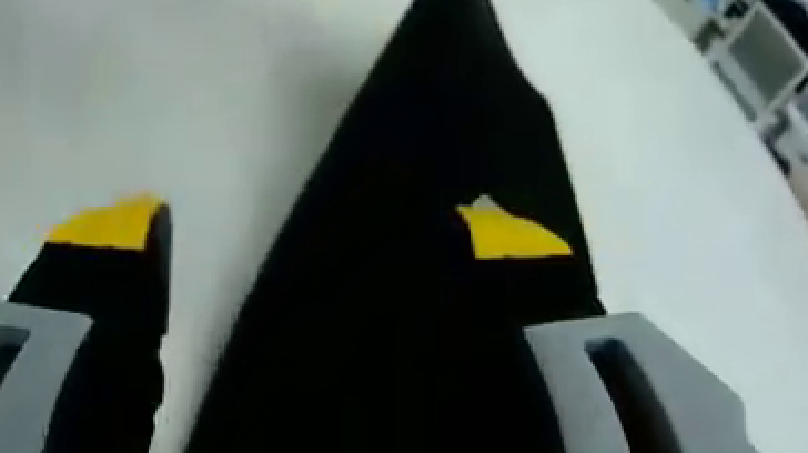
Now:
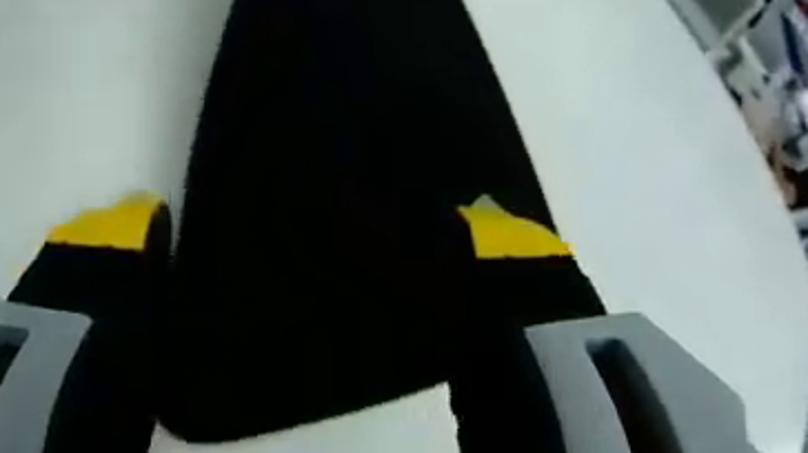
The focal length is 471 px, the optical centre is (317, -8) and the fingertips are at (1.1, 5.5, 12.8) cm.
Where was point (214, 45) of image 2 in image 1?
[305, 175]
